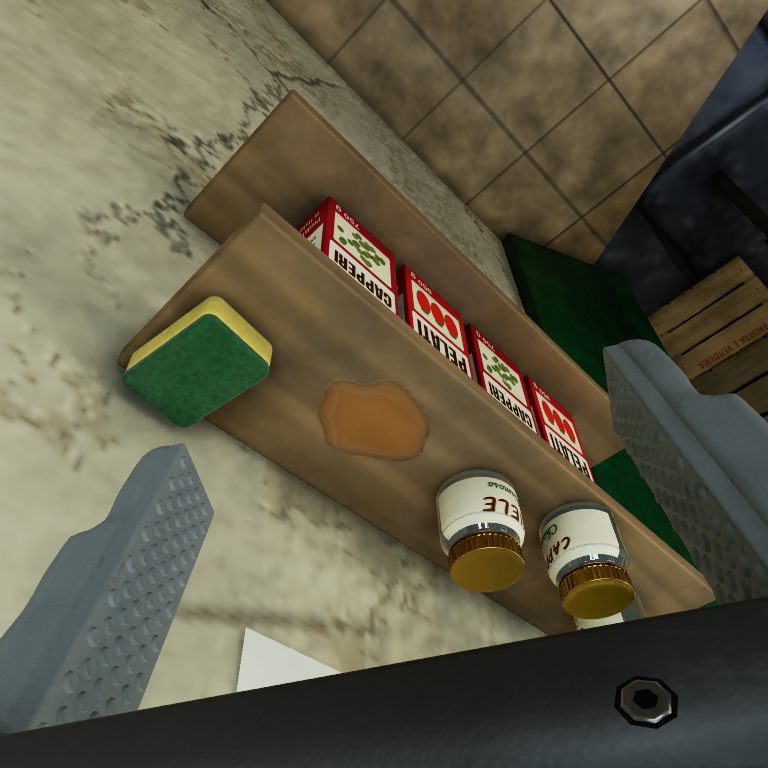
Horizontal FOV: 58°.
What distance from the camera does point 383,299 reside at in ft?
2.202

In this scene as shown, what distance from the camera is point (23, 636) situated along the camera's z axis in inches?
4.06

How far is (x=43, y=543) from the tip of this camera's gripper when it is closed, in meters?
0.341

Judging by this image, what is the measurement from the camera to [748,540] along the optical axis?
8.5cm

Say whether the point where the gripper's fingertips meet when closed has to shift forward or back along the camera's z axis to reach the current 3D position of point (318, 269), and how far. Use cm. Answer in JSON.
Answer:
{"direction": "forward", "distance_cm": 33.7}

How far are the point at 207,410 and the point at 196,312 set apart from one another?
0.079m

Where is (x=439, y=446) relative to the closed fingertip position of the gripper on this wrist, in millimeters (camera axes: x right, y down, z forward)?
(46, 44, 451)

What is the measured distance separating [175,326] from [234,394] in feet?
0.215

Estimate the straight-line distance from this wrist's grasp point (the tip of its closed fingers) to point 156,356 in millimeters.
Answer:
381

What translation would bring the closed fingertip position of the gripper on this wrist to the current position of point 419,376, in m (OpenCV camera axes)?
(0.026, -0.017, 0.401)

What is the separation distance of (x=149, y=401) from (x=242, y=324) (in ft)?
0.309

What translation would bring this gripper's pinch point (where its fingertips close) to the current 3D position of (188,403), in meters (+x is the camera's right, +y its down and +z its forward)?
(-0.151, 0.004, 0.371)

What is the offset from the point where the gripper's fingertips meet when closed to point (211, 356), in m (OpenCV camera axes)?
(-0.127, -0.031, 0.343)

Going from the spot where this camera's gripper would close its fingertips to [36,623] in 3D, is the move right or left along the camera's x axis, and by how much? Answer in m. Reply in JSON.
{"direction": "left", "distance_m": 0.056}

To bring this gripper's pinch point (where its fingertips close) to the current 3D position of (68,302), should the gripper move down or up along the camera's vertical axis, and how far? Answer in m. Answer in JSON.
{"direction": "up", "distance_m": 0.075}

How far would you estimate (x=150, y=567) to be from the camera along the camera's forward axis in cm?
12.6

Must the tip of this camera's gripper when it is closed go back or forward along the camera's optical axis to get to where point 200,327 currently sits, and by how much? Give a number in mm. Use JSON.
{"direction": "forward", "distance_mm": 327}

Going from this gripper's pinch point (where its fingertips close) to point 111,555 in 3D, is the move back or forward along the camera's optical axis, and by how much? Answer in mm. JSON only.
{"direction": "back", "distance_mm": 34}

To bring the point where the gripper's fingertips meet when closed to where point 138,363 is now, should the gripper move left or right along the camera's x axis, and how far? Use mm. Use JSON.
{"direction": "left", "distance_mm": 182}

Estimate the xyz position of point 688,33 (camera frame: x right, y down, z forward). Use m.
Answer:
(0.701, -0.807, 1.588)
